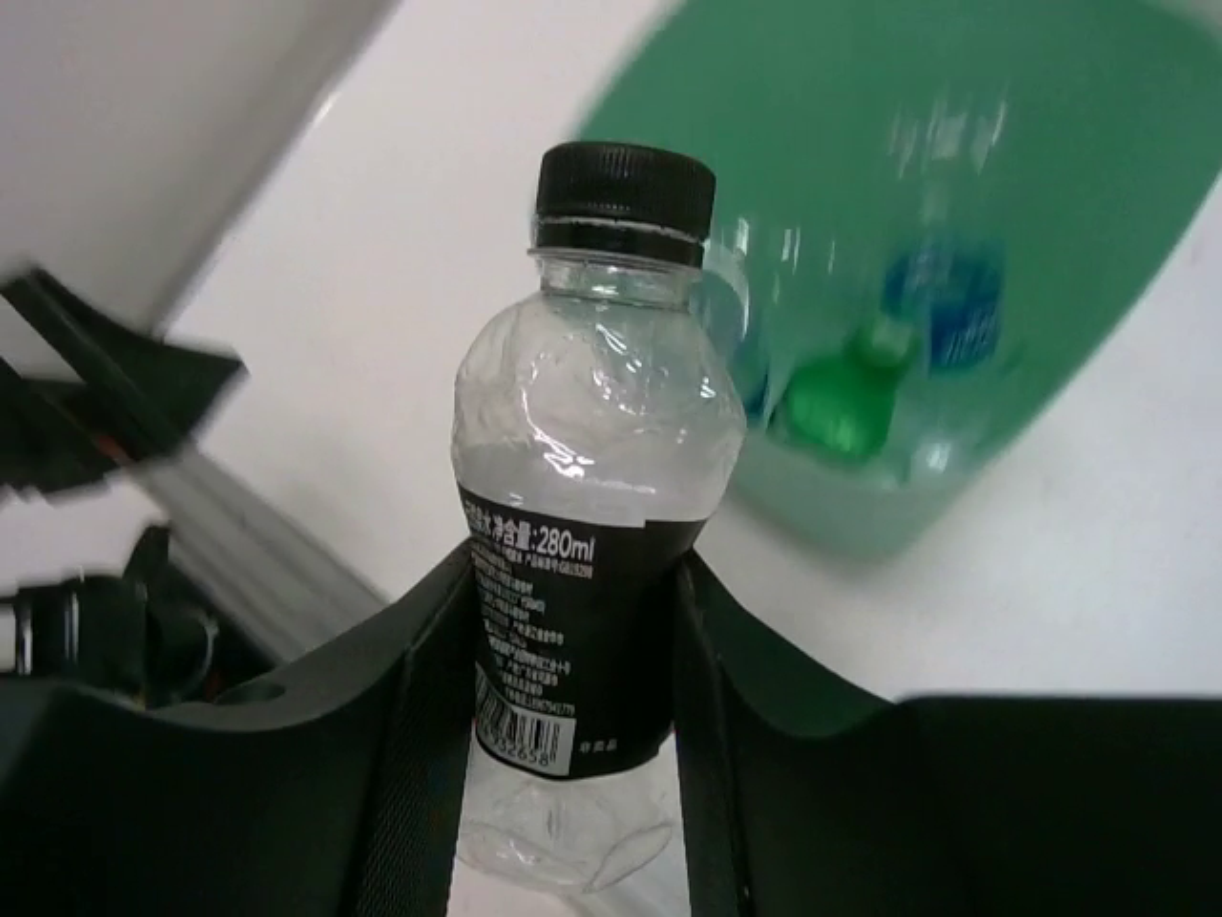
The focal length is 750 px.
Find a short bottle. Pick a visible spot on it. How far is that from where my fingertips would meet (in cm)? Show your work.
Where the fingertips would meet: at (579, 553), depth: about 14.9 cm
Short bottle: at (600, 425), depth: about 11.6 cm
Forward = object depth - fingertip depth = 11.6 - 14.9 = -3.3 cm
Right of the fingertips: about 0.5 cm
Down from the fingertips: about -2.4 cm
Straight-line distance = sqrt(forward^2 + right^2 + down^2) = sqrt((-3.3)^2 + 0.5^2 + (-2.4)^2) = 4.1 cm
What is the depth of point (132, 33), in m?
0.617
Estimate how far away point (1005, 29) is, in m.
0.279
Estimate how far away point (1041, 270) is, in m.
0.352
